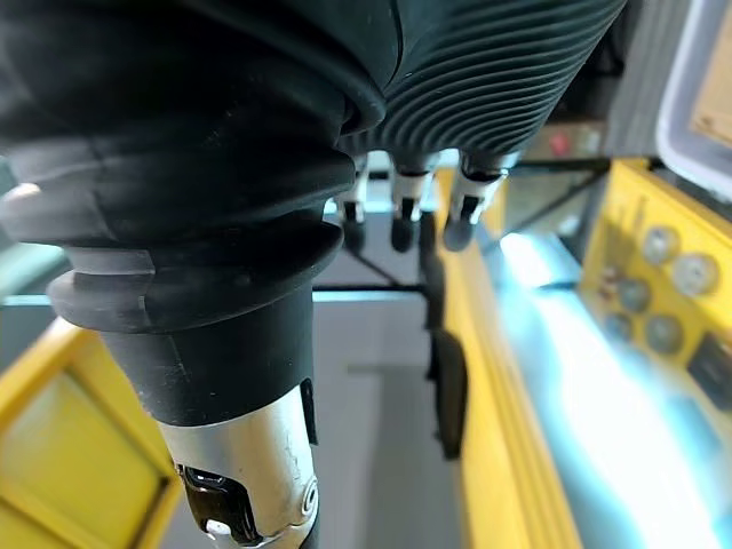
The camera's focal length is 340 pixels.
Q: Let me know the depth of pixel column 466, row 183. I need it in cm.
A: ~14.6 centimeters.
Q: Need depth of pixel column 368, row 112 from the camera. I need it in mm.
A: ~67 millimeters.
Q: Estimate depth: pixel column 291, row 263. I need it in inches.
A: ~2.5 inches.
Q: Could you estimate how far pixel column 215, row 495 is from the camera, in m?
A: ~0.079 meters.
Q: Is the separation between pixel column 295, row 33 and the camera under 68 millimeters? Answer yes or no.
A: Yes.
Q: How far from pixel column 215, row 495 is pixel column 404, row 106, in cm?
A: ~10.3 centimeters.
